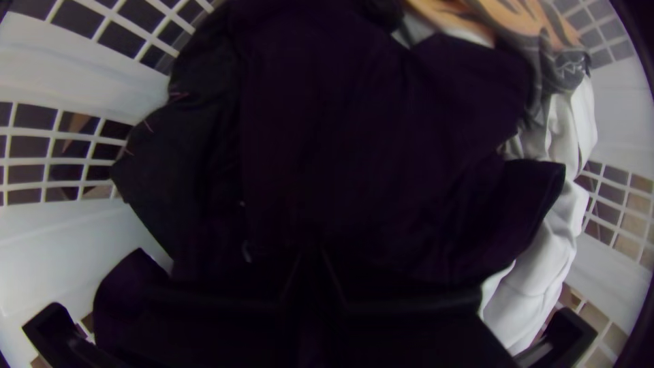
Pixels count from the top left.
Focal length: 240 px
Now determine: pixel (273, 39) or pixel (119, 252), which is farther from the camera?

Pixel (119, 252)

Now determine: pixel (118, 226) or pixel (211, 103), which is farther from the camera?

Pixel (118, 226)

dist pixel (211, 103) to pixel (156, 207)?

3.3 in

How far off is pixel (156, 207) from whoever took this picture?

5.7 in

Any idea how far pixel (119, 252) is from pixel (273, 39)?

8.3 in

